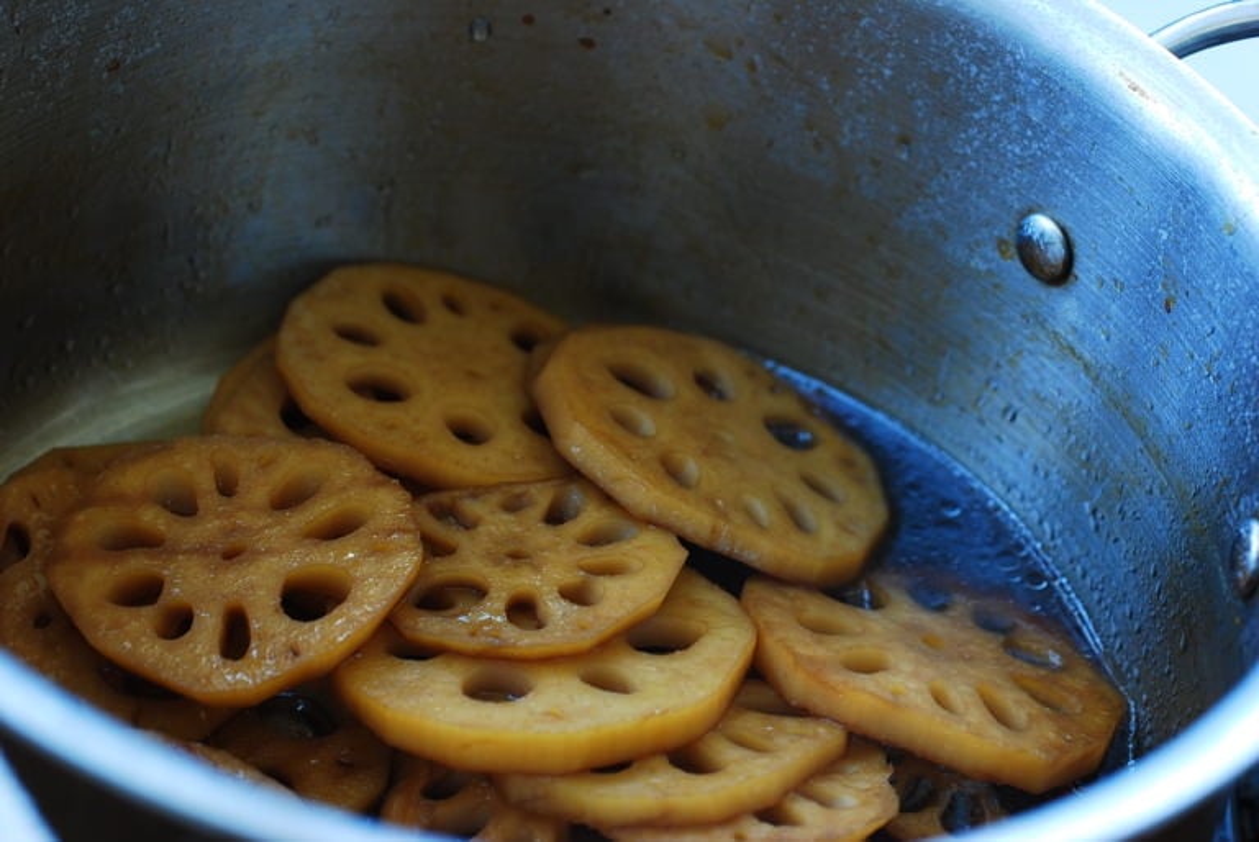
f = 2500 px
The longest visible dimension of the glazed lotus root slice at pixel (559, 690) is 2.5 in.
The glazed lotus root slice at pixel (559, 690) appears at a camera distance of 15.9 in.
